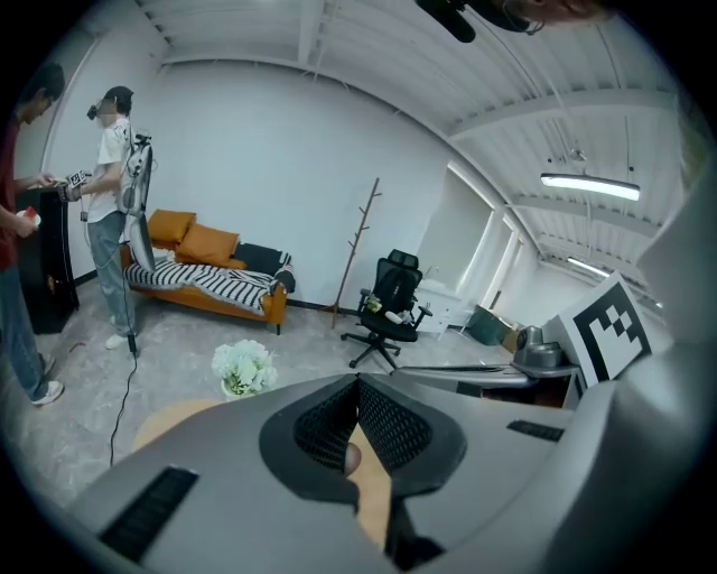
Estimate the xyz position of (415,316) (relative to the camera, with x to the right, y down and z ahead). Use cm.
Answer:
(61.6, 30.8, 176.3)

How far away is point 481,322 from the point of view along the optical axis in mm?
2978

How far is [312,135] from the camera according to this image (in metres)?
1.398

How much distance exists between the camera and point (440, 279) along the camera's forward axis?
8.801ft

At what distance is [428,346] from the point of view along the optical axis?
7.231 ft

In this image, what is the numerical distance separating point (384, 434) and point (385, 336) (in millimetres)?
1329

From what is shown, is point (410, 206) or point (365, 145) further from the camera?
point (410, 206)

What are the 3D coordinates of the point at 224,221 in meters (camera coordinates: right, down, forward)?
(-1.416, -0.711, 1.456)

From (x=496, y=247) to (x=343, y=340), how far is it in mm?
3636

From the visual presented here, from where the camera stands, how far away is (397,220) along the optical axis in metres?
2.048

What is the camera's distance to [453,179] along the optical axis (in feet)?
6.918

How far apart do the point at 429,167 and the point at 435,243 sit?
1090mm

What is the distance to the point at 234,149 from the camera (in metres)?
1.210

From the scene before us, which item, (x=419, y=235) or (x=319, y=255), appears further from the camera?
(x=419, y=235)

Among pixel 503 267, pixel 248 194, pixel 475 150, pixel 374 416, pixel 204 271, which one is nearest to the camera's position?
pixel 374 416

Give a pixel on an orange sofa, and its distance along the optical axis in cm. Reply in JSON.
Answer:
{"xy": [206, 286], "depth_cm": 108.8}

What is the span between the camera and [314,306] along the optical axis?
2158 mm

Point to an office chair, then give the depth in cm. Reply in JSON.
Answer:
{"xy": [384, 306], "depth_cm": 167.0}

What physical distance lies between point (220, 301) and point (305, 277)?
100.0 cm
